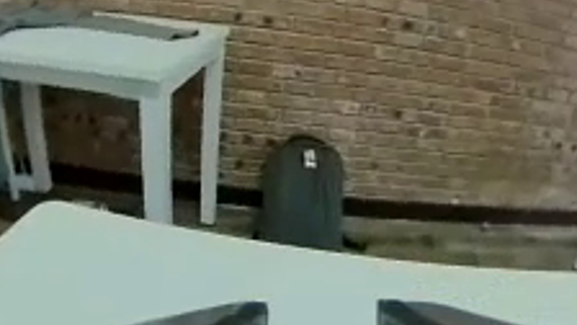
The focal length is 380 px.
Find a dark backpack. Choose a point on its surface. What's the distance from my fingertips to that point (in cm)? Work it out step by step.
Where the fingertips would meet: at (348, 295), depth ≈ 11.0 cm
Dark backpack: at (305, 181), depth ≈ 137.7 cm
Forward = object depth - fingertip depth = 137.7 - 11.0 = 126.7 cm
Right of the fingertips ≈ -6.7 cm
Down from the fingertips ≈ 17.6 cm
Straight-line distance = √(forward² + right² + down²) = √(126.7² + (-6.7)² + 17.6²) = 128.1 cm
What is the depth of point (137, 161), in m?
1.480
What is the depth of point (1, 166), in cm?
79.7
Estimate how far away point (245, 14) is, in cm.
131.5
